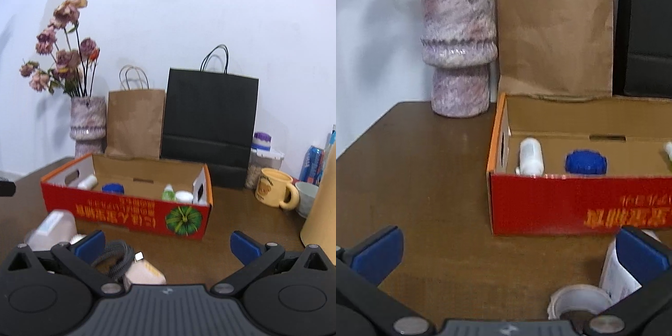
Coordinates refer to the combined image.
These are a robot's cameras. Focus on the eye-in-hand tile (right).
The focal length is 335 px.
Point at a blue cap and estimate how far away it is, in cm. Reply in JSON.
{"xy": [586, 162], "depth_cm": 40.7}
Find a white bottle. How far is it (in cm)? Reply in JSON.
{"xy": [530, 155], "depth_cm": 40.1}
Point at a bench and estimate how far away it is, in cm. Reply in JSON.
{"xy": [423, 188], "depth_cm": 38.7}
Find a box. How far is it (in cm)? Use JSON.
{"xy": [633, 205], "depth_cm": 29.2}
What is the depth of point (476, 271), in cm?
27.3
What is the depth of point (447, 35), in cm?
50.6
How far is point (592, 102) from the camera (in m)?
0.485
